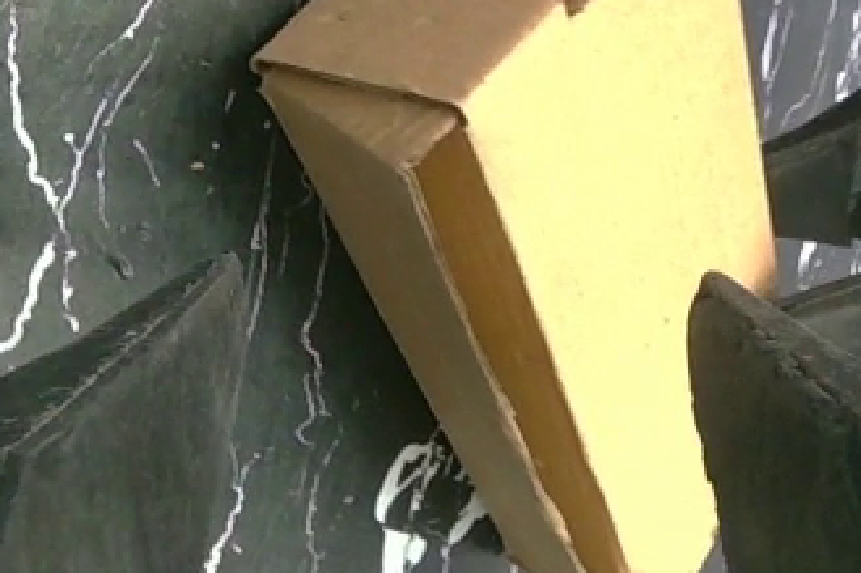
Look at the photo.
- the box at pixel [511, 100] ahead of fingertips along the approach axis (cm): 3.4
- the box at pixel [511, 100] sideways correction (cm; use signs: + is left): -0.8
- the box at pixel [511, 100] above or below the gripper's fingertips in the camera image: above
